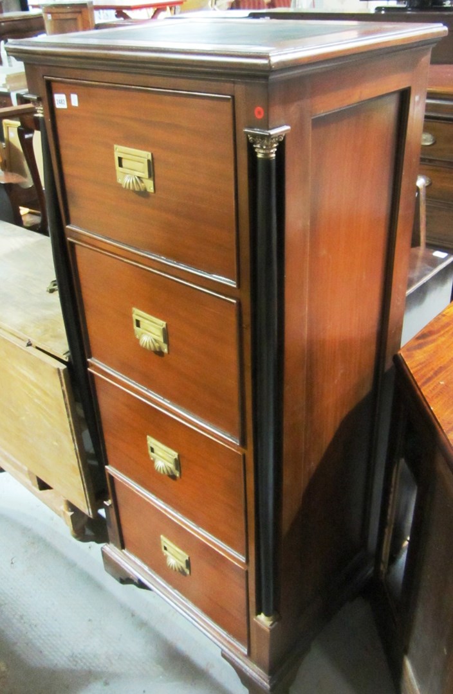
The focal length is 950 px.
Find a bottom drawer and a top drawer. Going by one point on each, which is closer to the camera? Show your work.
Bottom drawer: pixel (185, 565), depth ~ 201.8 cm
Top drawer: pixel (168, 166), depth ~ 153.8 cm
Compare the depths: 153.8 < 201.8
Closer to the camera: top drawer
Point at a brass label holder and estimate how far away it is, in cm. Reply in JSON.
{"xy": [134, 168], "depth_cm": 159.0}
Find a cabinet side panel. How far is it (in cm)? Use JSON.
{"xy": [345, 326], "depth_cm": 175.1}
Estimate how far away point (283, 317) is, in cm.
155.1
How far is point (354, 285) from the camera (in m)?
1.73
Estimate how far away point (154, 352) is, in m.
1.78
